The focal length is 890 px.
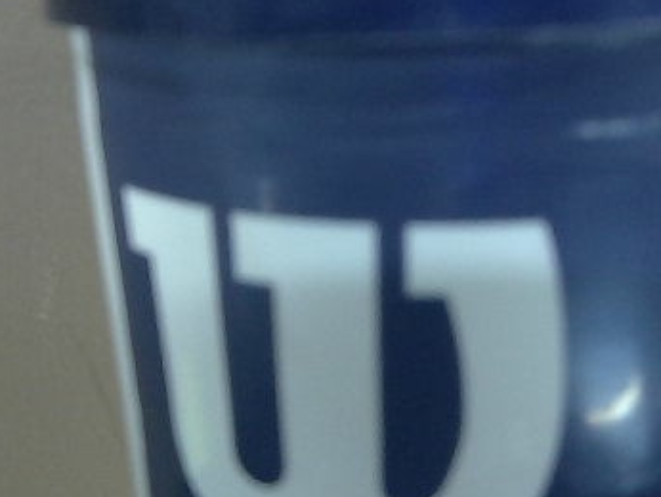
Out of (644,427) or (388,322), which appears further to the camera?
(644,427)

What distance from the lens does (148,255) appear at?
0.567 ft

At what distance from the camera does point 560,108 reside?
185mm

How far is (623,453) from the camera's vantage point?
0.198 m

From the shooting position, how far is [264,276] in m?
0.164

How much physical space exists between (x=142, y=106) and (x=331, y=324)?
5.6 centimetres

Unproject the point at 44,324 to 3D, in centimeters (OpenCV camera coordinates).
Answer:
(-5.7, 1.5, 18.1)

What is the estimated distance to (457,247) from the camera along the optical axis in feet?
0.587

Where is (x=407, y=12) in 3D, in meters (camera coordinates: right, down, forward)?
(0.015, -0.047, 0.173)

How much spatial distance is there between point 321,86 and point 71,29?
50 mm

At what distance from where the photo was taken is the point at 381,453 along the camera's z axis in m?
0.169

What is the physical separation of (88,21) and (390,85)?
0.060m

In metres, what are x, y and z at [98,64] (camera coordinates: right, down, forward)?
(-0.045, -0.036, 0.173)

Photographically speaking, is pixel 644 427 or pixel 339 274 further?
pixel 644 427

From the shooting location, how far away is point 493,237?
182 millimetres

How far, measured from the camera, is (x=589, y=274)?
0.192 metres

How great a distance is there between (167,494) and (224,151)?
0.217 feet

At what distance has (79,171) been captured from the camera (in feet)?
0.583

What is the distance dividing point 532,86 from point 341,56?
0.042 m

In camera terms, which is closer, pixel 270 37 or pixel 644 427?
pixel 270 37
